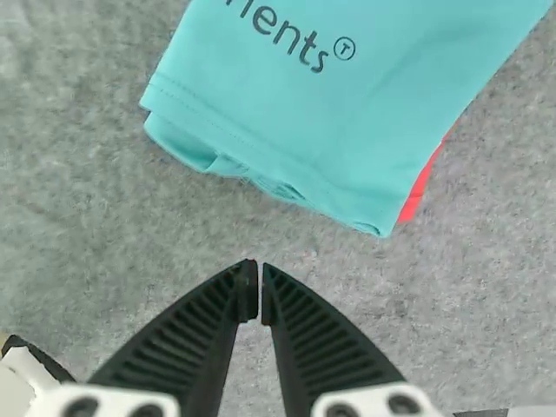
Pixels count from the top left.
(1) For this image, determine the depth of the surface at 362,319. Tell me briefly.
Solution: The depth is 29.4 centimeters.
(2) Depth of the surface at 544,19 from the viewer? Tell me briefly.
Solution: Maybe 25.1 centimeters.
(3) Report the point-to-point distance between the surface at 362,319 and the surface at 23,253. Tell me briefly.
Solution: 22.9 centimeters
